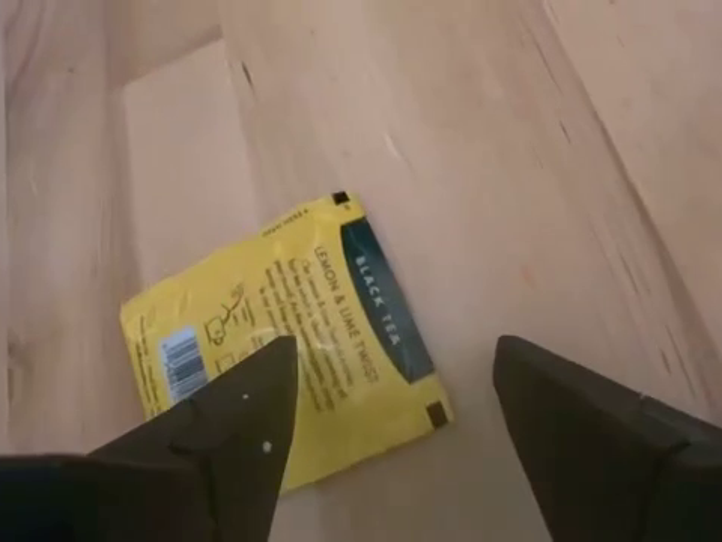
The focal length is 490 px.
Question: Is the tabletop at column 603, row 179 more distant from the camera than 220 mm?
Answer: No.

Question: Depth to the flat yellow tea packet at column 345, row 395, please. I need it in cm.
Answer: 11.0 cm.

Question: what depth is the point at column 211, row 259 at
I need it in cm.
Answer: 12.8 cm.

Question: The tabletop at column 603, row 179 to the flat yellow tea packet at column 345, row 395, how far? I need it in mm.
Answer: 75 mm.

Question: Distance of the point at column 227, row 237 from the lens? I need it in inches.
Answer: 5.1 in.

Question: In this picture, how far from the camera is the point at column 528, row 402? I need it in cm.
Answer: 9.1 cm.

